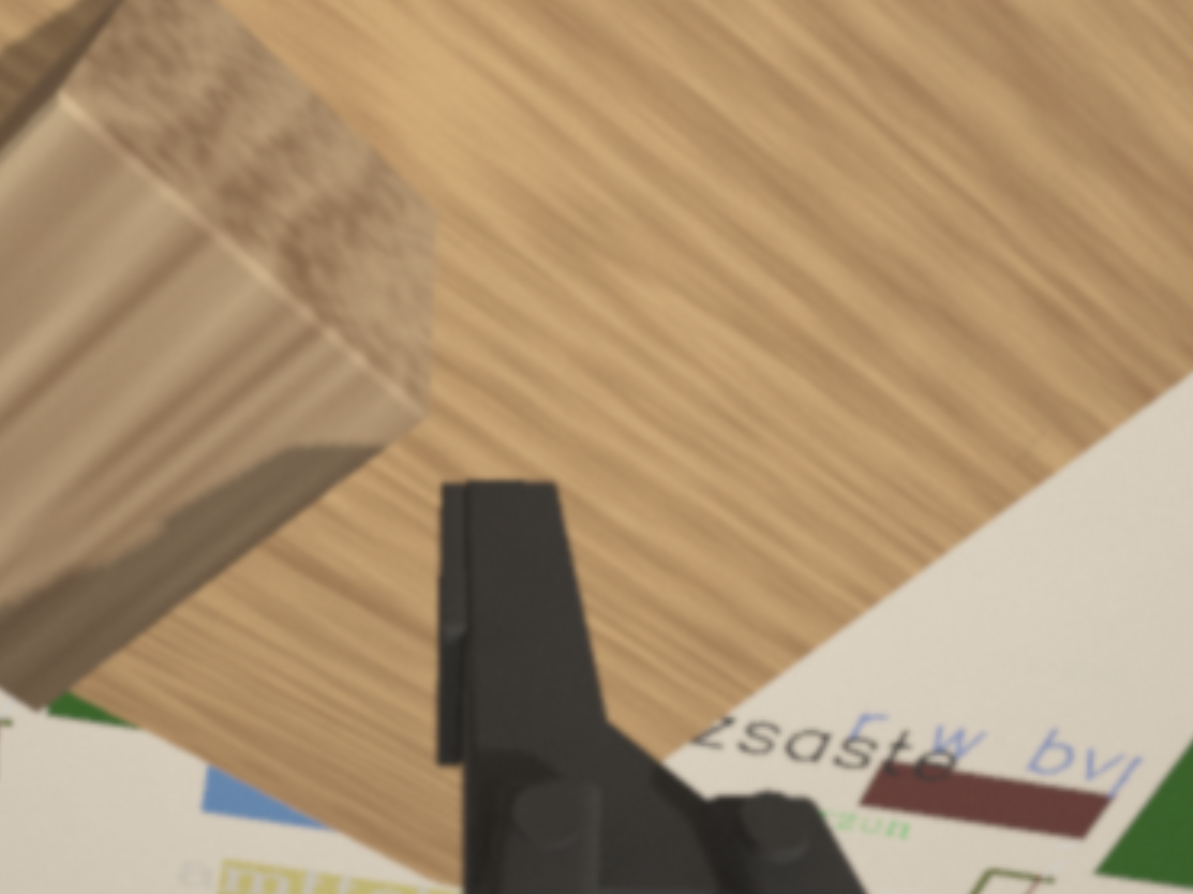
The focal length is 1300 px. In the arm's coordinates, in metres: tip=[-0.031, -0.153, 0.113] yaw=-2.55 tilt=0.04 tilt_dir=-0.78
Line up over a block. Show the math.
Block: at (101, 352)
Spot straight below the gripper: (124, 424)
Gap right in the picture ≈ -0.001 m
Gap up in the picture ≈ 0.009 m
Picture right, in the arm's axes = (cos(yaw), sin(yaw)) = (cos(-2.55), sin(-2.55)) = (-0.830, -0.558)
Picture up, in the arm's axes = (-sin(yaw), cos(yaw)) = (0.558, -0.830)
Move = gap right × picture right + gap up × picture up = -0.001 × (-0.830, -0.558) + 0.009 × (0.558, -0.830) = (0.006, -0.007) m
Goal = tip + move = (-0.031, -0.153) + (0.006, -0.007) = (-0.025, -0.160) m
Distance to move = √(0.006² + (-0.007)²) = 0.009 m
Lined up before moving (within 0.02 m)? 0.009 < 0.02, so yes
